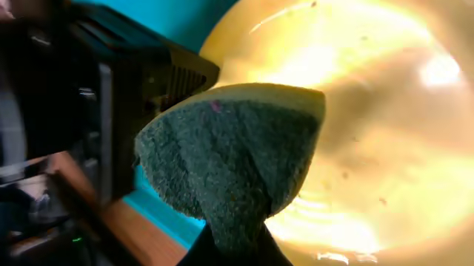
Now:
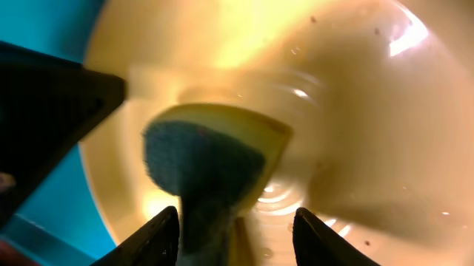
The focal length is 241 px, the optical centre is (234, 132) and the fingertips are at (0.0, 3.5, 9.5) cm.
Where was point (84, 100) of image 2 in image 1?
[197, 75]
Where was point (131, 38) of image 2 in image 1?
[230, 39]
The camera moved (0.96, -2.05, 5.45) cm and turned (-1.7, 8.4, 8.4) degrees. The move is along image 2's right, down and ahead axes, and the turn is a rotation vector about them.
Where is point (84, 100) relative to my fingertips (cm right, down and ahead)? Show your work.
Same point in image 1: (197, 75)
Lens distortion: small
Without the rotation = (197, 75) rotated by (1.7, -8.4, -8.4) degrees = (150, 74)
Parallax in x = 150 - 84 = 66 px
Pixels from centre = 150 - 234 = -84 px
Depth = (focal length * move right - pixels from centre * move ahead) / parallax = (241 * 0.96 - (-84) * 5.45) / 66 = (231.36 - (-457.8)) / 66 = 689.16 / 66 = 10.4 cm
Right of the camera = (x - centre x) * depth / focal length = (84 - 234) * 10.4 / 241 = -6.5 cm
Down from the camera = (y - centre y) * depth / focal length = (100 - 132) * 10.4 / 241 = -1.4 cm
Offset = (right, down, depth) - fingertips = (-6.5, -1.4, 10.4) - (0.0, 3.5, 9.5) = (-6.5, -4.9, 0.9) cm
Between the fingers? no
